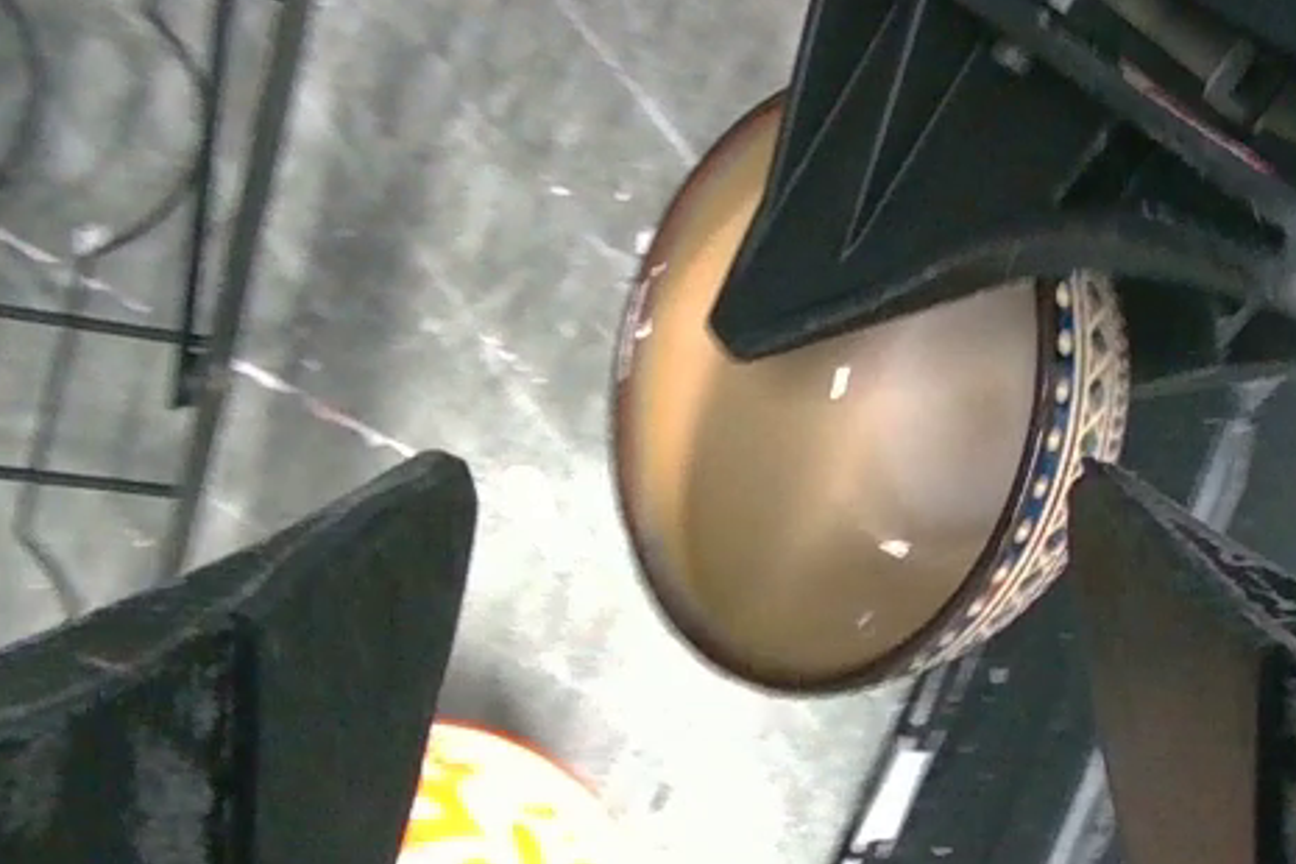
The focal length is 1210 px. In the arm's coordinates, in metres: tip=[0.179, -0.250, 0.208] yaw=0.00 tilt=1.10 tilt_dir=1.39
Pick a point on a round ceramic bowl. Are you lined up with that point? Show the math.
Round ceramic bowl: pixel (848, 469)
Going straight down, the gripper lands at: (643, 502)
Error right in the picture ≈ 0.027 m
Error up in the picture ≈ 0.005 m
Picture right, in the arm's axes = (cos(yaw), sin(yaw)) = (cos(0.00), sin(0.00)) = (1.000, 0.000)
Picture up, in the arm's axes = (-sin(yaw), cos(yaw)) = (0.000, 1.000)
Move = error right × picture right + error up × picture up = 0.027 × (1.000, 0.000) + 0.005 × (0.000, 1.000) = (0.027, 0.005) m
Target = tip + move = (0.179, -0.250) + (0.027, 0.005) = (0.206, -0.245) m
Distance to move = √(0.027² + 0.005²) = 0.027 m
Lined up (within 0.02 m)? 0.027 ≥ 0.02, so no
